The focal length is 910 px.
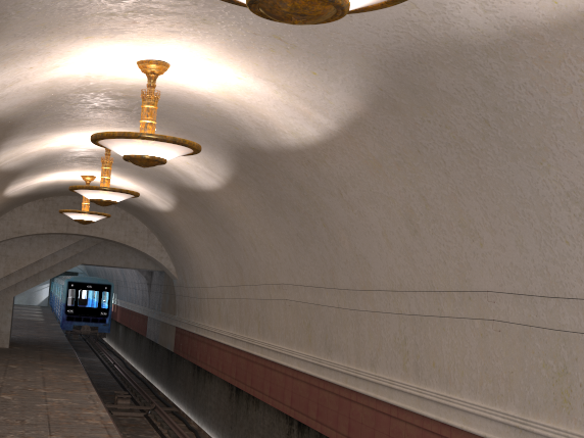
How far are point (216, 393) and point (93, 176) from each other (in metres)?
5.03

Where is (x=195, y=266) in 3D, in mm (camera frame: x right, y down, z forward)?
(-2113, 1051, 19687)

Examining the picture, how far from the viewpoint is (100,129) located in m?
11.9

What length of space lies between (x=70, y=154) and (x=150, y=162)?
663 centimetres

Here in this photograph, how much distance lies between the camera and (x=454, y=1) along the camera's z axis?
5218mm

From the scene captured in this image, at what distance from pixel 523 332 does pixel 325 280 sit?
453 centimetres

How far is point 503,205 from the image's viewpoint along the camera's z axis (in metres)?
6.68

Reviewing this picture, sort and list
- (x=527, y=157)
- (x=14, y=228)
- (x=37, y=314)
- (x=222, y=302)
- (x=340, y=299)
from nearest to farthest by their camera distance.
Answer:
1. (x=527, y=157)
2. (x=340, y=299)
3. (x=222, y=302)
4. (x=14, y=228)
5. (x=37, y=314)

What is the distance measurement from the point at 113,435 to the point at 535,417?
6459 mm

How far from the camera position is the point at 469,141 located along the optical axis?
655cm

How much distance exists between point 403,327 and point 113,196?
5.11 metres

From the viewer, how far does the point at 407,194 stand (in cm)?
803

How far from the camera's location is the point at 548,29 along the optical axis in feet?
16.1

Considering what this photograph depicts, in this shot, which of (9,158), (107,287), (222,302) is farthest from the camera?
(107,287)

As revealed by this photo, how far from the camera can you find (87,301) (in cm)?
3916

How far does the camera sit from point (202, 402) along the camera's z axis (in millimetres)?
19532

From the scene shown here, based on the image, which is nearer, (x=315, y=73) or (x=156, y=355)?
(x=315, y=73)

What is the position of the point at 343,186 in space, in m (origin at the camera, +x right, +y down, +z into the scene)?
(0.52, -0.33, 9.22)

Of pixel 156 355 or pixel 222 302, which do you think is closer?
pixel 222 302

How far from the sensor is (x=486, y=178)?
6.69 metres

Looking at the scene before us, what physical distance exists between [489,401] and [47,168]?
1031cm

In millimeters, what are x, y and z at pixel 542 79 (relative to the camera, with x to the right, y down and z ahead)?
(1436, -803, 5334)

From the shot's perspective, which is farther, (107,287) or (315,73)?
(107,287)
